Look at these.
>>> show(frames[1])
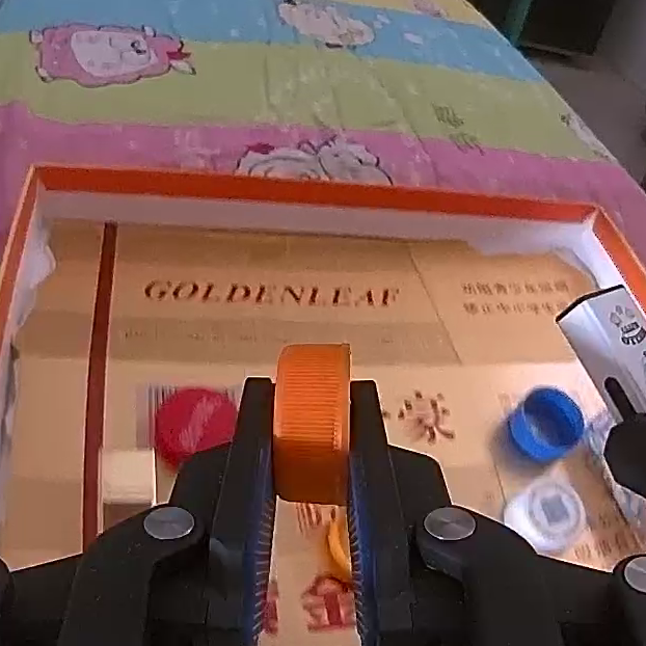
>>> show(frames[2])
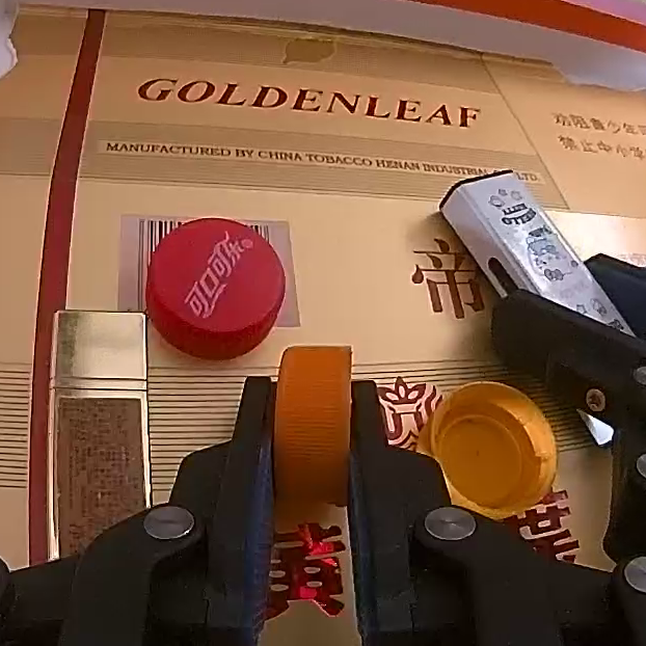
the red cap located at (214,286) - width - 1.2 inches
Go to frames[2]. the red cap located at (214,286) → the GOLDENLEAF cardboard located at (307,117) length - 3.2 inches
